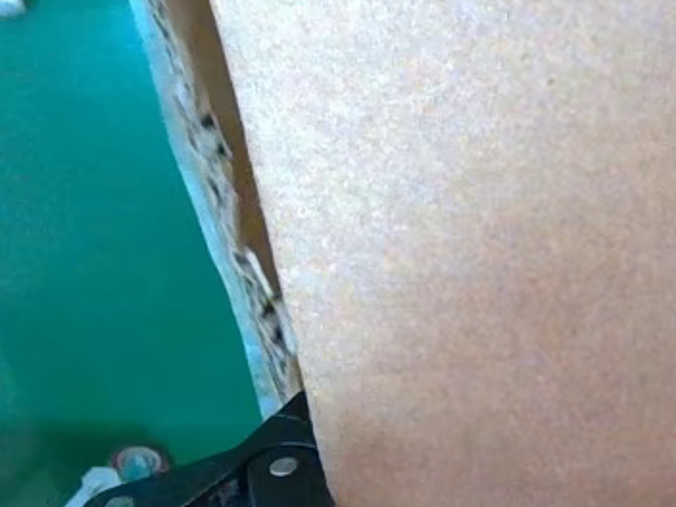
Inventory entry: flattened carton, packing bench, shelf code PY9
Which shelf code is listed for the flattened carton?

The shelf code listed is PY9.

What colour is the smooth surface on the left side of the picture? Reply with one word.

Green

How far off is the spot @ <494, 212> from whoever took this picture? In centimeters, please.

10.0

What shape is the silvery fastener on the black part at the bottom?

It looks round, slightly oval from this angle.

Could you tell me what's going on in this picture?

A large piece of brown cardboard fills the right side of the view, with a torn, rough corrugated edge showing beside it. A black mechanical part with a round metal fastener reaches in at the bottom, over a green surface. A small round item and something white sit near the lower left corner.

